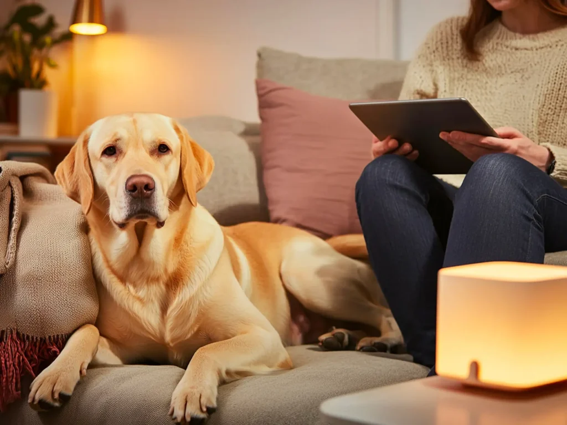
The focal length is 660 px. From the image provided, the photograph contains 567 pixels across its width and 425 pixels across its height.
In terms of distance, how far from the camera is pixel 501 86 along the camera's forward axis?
173cm

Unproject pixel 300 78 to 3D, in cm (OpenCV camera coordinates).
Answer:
(6, -44, 218)

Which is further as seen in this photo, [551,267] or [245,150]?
[245,150]

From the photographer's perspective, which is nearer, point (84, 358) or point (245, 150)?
point (84, 358)

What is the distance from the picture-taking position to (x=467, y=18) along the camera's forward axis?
73.0 inches

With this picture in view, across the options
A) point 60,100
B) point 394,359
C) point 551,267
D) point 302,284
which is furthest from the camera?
point 60,100

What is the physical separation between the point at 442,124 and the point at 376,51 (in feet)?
5.15

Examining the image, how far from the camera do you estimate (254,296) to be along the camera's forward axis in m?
1.61

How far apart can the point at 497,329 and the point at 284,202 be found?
1263mm

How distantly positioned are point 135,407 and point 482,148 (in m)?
0.86

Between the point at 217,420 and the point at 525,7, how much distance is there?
136cm

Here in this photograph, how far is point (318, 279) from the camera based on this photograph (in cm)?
172

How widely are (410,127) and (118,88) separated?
2413 millimetres

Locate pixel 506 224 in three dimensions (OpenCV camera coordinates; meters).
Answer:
(0.40, 0.02, 1.17)

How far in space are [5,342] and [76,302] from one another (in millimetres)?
144

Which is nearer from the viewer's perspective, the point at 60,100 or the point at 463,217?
the point at 463,217

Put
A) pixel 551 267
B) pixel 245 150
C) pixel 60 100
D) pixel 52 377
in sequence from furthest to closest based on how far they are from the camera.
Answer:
pixel 60 100 > pixel 245 150 > pixel 52 377 > pixel 551 267

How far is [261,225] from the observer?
72.5 inches

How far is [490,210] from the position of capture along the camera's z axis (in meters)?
1.19

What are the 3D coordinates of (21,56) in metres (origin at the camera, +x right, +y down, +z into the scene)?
(-1.35, -0.81, 3.39)

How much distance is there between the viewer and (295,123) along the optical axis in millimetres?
1997

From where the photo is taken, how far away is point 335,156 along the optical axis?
1943 mm

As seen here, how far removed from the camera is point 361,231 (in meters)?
1.95
